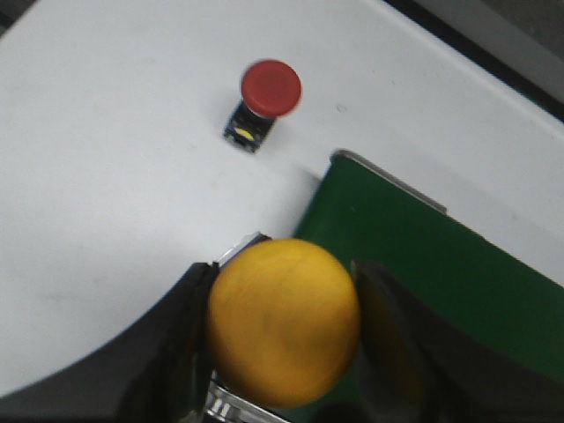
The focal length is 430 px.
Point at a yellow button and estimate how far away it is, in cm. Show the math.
Location: (285, 332)
Edge pixels: (207, 322), (359, 322)
Size in the image = 359 - 207 = 152 px
True size: about 3.6 cm
Distance from the camera = focal length * true size / size in the image = 430 * 3.6 / 152 = 10.2 cm
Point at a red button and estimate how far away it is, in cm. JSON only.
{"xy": [264, 99], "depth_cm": 25.7}
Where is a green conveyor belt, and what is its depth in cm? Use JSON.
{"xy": [423, 265], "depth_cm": 26.6}
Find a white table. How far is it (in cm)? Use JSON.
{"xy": [115, 175], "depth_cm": 29.8}
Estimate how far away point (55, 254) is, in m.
0.278
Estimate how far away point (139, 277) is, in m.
0.288
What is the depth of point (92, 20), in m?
0.318
